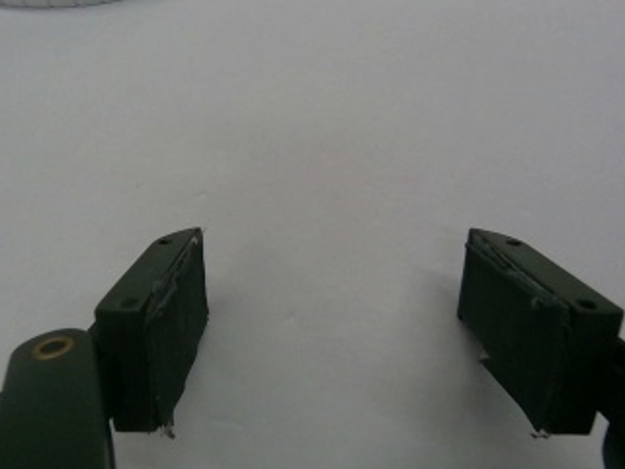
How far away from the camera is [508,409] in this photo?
101mm

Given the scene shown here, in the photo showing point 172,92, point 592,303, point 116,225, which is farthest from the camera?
point 172,92

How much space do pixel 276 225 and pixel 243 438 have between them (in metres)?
0.06

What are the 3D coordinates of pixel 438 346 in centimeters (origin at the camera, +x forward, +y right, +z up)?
(10.7, 3.1, -2.8)

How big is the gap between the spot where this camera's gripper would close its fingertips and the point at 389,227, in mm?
22

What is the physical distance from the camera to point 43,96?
0.471ft

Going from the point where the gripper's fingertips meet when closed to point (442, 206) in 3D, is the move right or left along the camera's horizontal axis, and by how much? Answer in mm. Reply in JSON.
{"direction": "right", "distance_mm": 34}

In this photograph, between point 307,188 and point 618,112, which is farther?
point 618,112

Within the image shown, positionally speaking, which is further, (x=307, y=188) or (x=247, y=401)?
(x=307, y=188)

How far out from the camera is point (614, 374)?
0.216 feet

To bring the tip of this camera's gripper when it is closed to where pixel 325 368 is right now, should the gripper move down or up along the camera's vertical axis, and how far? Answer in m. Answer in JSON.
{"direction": "down", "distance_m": 0.026}

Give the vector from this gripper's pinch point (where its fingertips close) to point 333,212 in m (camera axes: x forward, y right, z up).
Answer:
(0.013, 0.001, 0.013)

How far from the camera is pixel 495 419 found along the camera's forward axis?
99 mm

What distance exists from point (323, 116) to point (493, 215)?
63 mm

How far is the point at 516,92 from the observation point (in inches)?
6.07

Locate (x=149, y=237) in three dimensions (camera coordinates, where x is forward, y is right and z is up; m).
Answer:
(0.118, -0.046, -0.001)

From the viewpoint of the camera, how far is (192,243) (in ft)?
0.28

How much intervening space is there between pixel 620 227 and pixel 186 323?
12.6cm

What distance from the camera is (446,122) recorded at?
0.477 ft

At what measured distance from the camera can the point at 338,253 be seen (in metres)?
0.12

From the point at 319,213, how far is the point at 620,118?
0.372 ft

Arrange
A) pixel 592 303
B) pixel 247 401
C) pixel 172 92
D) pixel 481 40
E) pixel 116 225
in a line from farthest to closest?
1. pixel 481 40
2. pixel 172 92
3. pixel 116 225
4. pixel 247 401
5. pixel 592 303

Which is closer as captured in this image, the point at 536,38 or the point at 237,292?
the point at 237,292

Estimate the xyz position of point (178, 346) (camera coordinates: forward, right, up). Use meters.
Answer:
(0.075, -0.024, -0.020)

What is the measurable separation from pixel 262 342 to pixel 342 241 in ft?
0.12

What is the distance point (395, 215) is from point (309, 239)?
0.03m

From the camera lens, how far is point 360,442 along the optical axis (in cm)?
9.6
